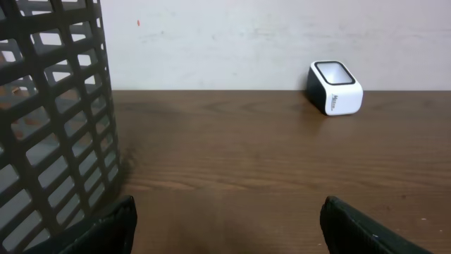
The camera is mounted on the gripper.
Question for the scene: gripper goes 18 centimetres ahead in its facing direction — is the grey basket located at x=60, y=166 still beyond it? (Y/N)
N

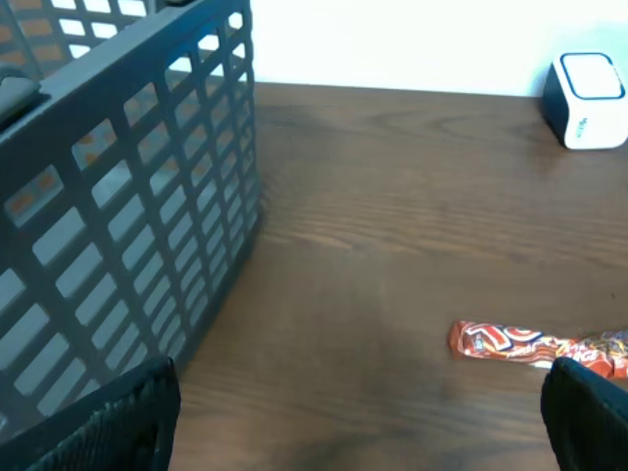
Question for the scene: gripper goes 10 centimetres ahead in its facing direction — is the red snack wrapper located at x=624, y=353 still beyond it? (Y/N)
Y

